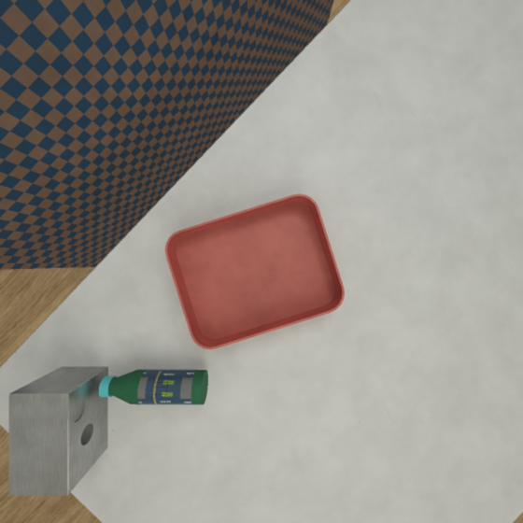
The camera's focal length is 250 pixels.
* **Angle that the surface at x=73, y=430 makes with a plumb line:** 1 degree
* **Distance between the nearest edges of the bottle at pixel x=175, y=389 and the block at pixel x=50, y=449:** 1.0 cm
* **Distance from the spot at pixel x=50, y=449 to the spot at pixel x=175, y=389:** 16.8 cm
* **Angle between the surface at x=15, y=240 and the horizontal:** 90 degrees
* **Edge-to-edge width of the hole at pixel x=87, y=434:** 2.7 cm
